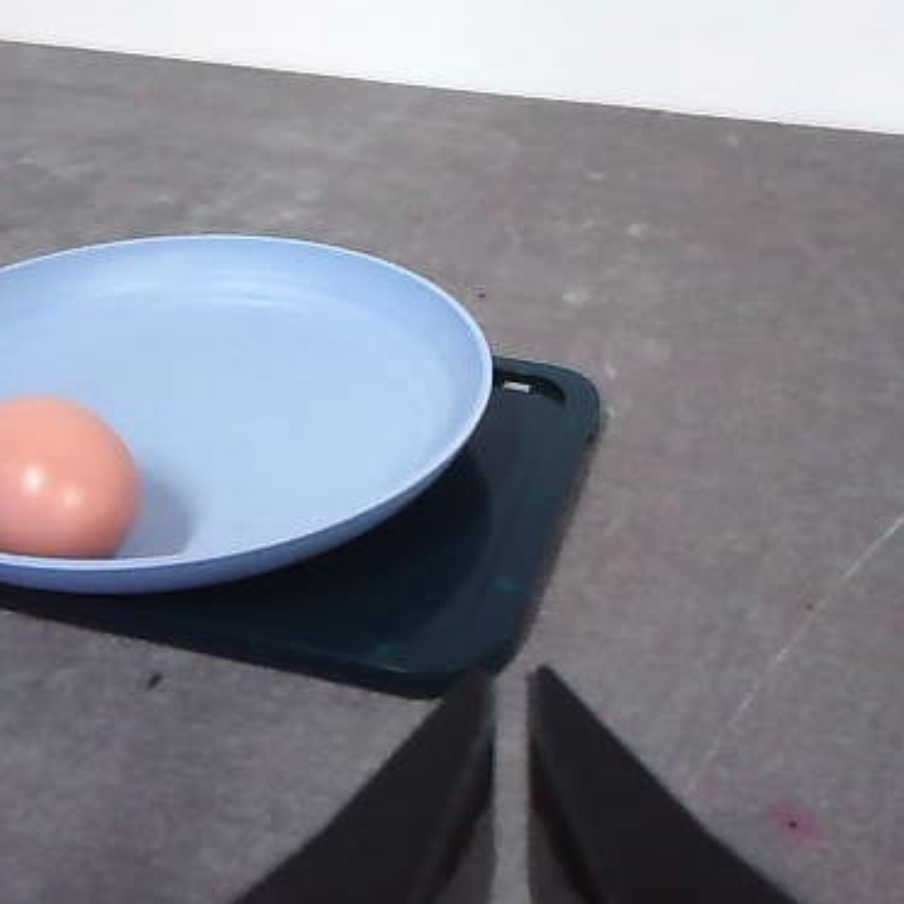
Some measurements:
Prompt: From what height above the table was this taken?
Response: 0.209 meters

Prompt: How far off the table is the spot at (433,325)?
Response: 0.027 meters

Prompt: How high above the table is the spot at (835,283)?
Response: 0.000 meters

